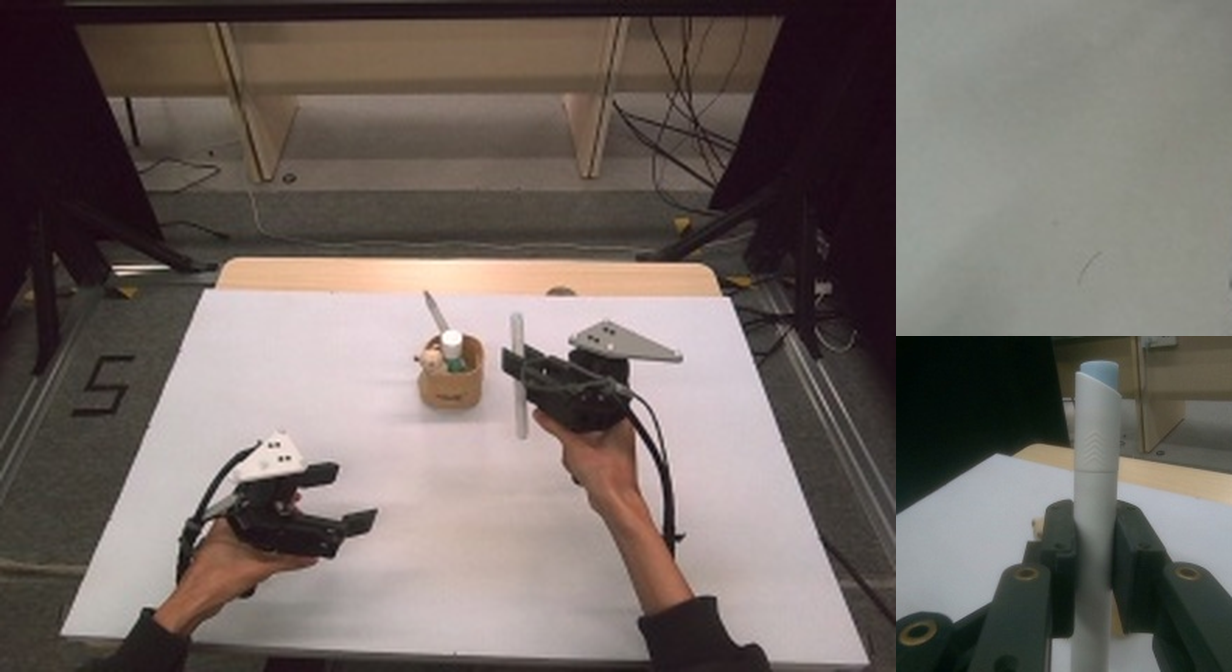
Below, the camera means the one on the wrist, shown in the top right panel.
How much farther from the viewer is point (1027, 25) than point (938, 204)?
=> 68 millimeters.
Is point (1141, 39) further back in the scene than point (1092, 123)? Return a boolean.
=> true
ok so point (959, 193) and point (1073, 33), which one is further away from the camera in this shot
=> Point (1073, 33).
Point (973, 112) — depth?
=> 209 millimeters, roughly.
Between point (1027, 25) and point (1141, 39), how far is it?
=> About 52 millimeters apart.
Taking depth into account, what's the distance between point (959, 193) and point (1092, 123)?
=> Close to 63 millimeters.
